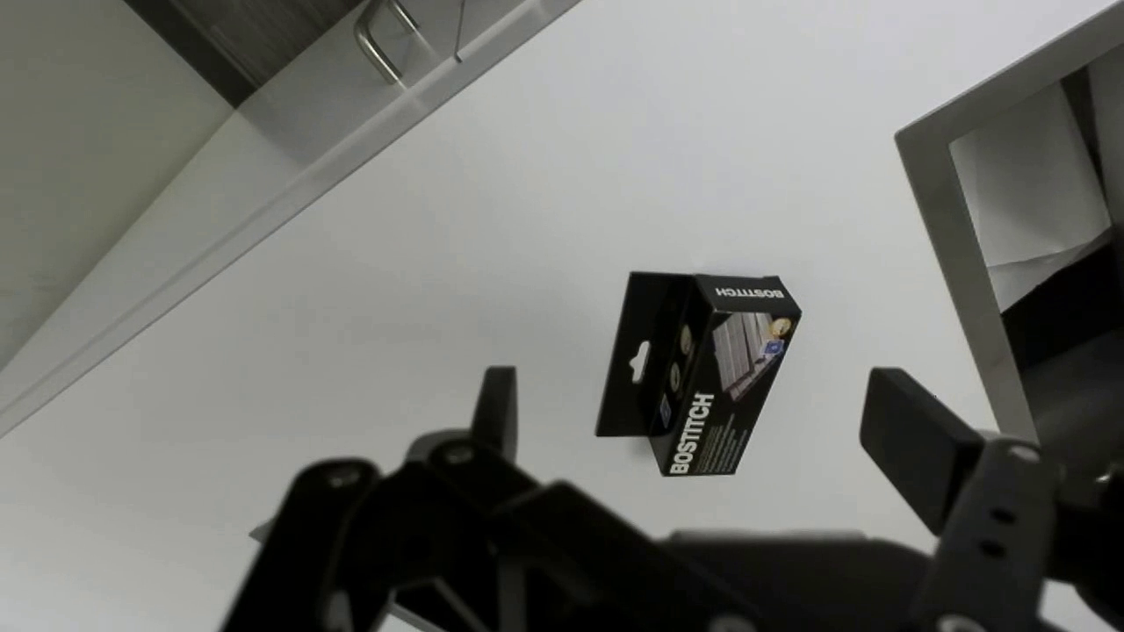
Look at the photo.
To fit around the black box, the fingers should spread 7.7 cm.
